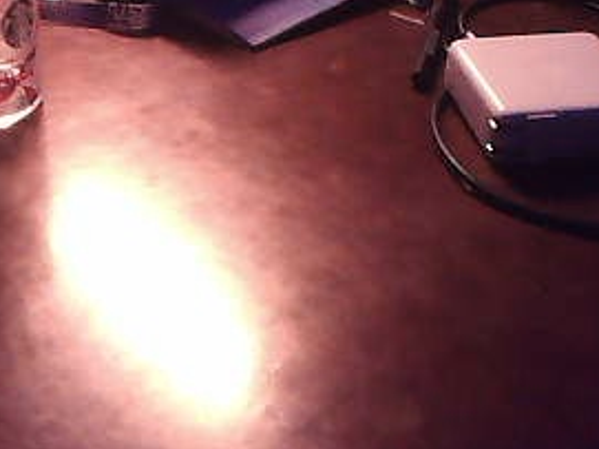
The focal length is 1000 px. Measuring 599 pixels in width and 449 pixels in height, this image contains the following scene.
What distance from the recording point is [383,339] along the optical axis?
35.8 cm

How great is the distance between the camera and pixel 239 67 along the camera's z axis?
538mm

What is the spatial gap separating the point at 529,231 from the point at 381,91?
137 millimetres

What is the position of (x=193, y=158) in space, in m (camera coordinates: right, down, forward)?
(-0.049, -0.030, 0.457)

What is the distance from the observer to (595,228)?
41.7 cm

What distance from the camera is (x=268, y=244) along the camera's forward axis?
40.3 cm

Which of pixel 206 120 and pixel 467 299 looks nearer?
pixel 467 299

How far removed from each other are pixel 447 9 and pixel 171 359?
0.347 m

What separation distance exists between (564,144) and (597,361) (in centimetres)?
13.4

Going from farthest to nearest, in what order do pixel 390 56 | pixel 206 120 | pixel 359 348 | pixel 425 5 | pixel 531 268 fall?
pixel 425 5
pixel 390 56
pixel 206 120
pixel 531 268
pixel 359 348

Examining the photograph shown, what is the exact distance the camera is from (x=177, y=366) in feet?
1.119

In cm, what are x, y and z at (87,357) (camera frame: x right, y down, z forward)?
(-7.2, 4.5, 34.2)

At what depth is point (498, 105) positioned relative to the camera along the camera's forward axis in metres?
0.451

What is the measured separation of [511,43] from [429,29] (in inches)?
3.21

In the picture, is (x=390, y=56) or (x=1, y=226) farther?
(x=390, y=56)

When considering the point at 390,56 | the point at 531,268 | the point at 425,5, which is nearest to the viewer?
the point at 531,268

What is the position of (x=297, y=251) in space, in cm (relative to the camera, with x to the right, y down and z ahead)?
(-0.1, 1.0, 39.9)

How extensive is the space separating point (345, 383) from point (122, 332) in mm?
80

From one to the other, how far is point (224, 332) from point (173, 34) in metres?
0.265

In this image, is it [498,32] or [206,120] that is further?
[498,32]

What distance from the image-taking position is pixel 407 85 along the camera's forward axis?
52.8cm

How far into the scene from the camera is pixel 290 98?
51.1cm

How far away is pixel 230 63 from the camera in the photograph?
0.543m
